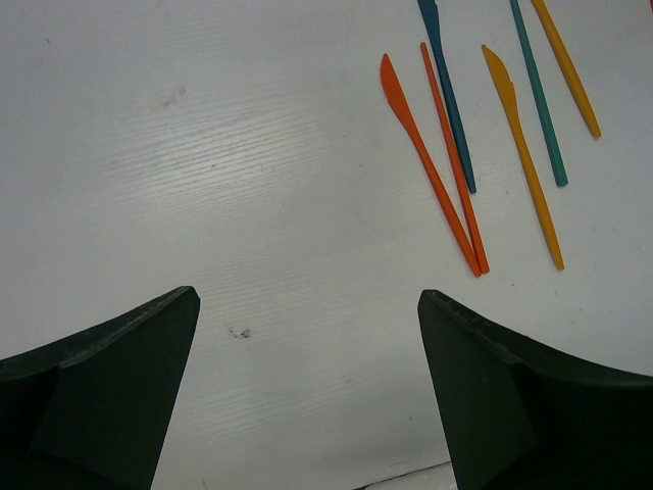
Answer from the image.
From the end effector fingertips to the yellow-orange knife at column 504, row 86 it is 0.27 meters.
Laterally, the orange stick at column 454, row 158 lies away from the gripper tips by 0.11 meters right.
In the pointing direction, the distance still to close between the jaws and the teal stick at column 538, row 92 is 0.21 meters.
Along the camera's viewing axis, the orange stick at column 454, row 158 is 0.31 meters out.
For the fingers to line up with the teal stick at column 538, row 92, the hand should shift 0.17 meters right.
